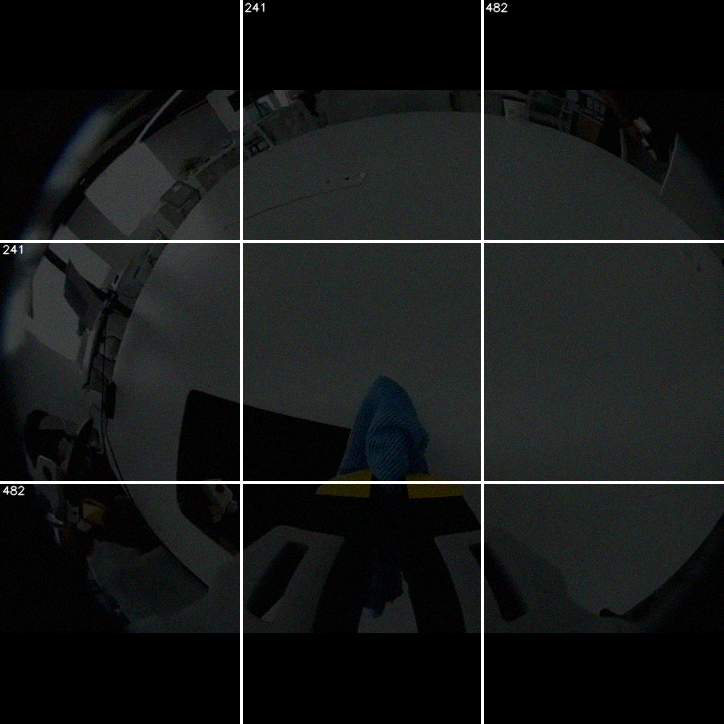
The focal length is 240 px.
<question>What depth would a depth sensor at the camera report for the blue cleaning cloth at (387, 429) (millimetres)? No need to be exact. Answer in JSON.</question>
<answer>{"estimate_mm": 106}</answer>
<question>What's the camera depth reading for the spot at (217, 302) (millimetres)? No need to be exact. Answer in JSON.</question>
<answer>{"estimate_mm": 253}</answer>
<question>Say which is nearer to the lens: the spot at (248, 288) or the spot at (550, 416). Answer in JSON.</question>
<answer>{"estimate": "spot at (550, 416)"}</answer>
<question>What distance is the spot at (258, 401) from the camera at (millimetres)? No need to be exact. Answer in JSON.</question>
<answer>{"estimate_mm": 187}</answer>
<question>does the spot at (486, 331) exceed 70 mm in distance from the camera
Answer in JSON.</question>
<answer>{"estimate": true}</answer>
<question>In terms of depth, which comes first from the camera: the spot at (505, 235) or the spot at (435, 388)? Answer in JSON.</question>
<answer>{"estimate": "spot at (435, 388)"}</answer>
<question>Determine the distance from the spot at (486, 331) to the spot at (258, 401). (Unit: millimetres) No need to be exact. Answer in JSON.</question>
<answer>{"estimate_mm": 194}</answer>
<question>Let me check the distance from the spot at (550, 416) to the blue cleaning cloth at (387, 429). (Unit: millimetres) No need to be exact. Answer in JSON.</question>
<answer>{"estimate_mm": 120}</answer>
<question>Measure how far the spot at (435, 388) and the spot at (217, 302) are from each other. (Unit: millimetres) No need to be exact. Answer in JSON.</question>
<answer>{"estimate_mm": 280}</answer>
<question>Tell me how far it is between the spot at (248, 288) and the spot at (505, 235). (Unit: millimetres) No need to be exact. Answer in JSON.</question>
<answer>{"estimate_mm": 289}</answer>
